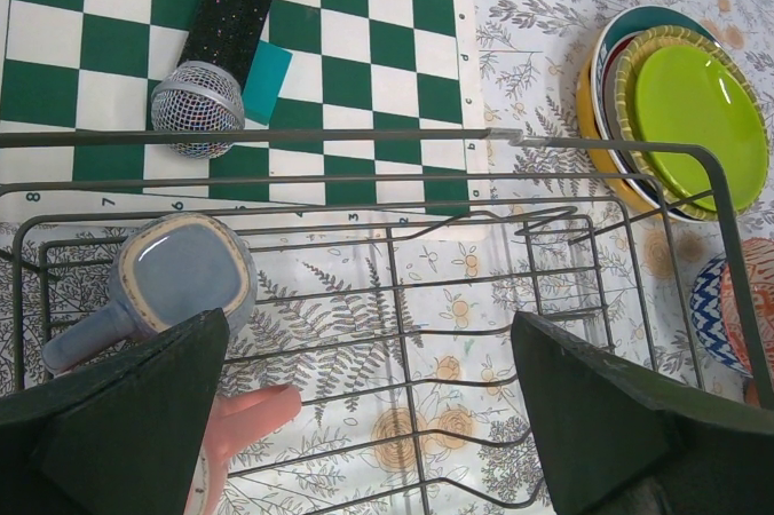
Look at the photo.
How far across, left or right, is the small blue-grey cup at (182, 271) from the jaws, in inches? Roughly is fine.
Roughly 3 in left.
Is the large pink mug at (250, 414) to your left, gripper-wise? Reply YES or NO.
YES.
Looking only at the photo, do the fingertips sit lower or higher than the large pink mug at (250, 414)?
The fingertips are higher in the photo.
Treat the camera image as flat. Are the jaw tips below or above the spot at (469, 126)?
The jaw tips appear below the spot at (469, 126) in the camera image.
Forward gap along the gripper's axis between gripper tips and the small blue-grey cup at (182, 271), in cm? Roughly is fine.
Approximately 3 cm.
